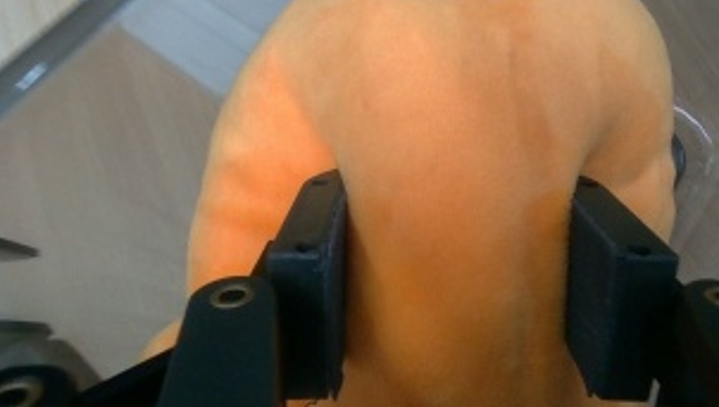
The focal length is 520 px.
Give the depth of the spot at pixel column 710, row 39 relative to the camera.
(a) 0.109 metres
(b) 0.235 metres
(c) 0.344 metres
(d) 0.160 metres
(b)
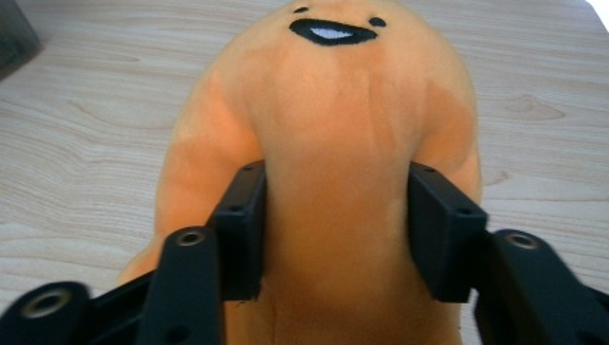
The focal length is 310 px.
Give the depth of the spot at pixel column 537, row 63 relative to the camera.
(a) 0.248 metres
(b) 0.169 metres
(a)
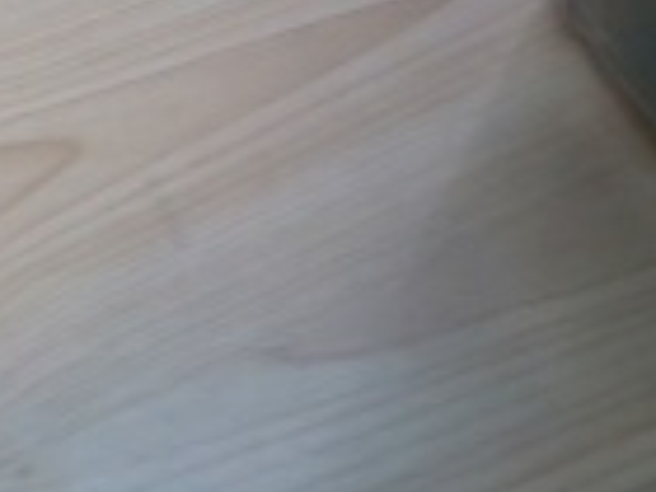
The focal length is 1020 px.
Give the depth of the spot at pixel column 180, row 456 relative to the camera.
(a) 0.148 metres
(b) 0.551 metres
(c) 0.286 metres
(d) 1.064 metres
(a)
